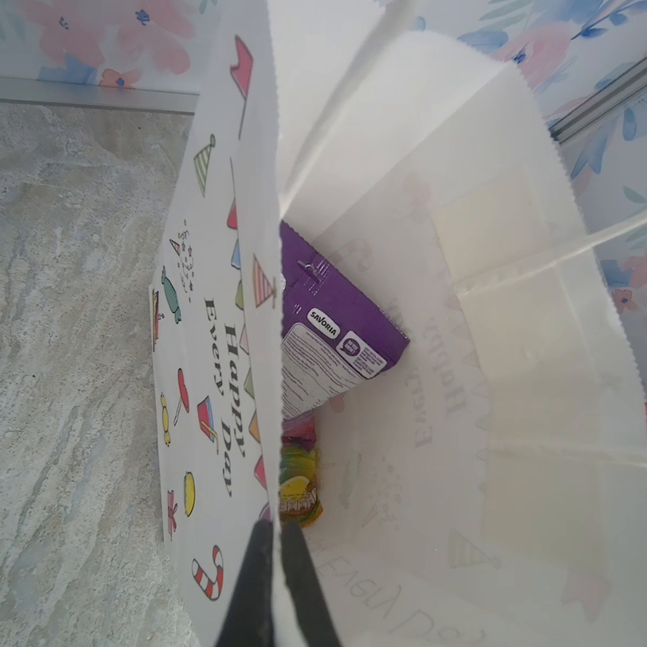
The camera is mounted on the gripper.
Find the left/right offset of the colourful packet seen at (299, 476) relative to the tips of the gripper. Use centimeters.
Roughly 1.7 centimeters right.
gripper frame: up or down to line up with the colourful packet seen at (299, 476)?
The gripper should go down.
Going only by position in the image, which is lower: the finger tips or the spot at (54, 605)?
The spot at (54, 605) is lower in the image.
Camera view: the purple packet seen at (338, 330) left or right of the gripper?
That's right.
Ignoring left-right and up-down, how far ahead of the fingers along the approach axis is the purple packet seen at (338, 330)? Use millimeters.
About 139 millimeters, forward only.
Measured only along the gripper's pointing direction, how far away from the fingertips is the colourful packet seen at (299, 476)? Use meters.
Approximately 0.161 meters.
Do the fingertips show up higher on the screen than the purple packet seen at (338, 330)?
No.
